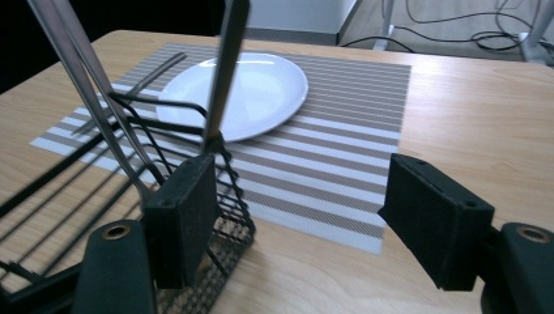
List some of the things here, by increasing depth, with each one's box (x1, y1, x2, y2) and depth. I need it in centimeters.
- gray striped placemat: [31, 43, 410, 253], 28.8 cm
- white plate: [157, 52, 308, 141], 39.5 cm

